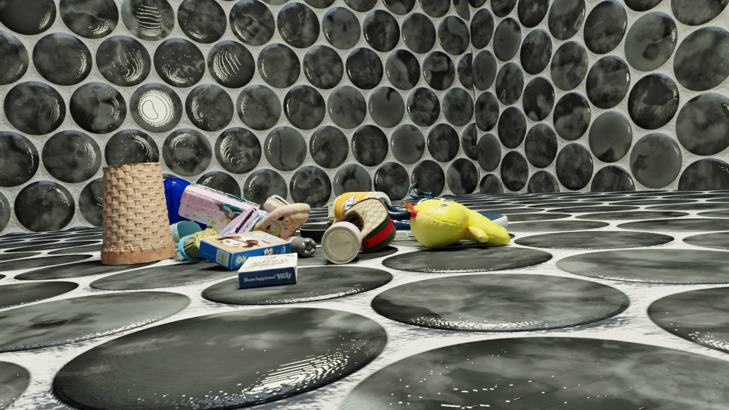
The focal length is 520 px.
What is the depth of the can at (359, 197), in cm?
128.0
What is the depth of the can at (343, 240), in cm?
91.5
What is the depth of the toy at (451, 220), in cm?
100.4
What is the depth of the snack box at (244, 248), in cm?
97.3
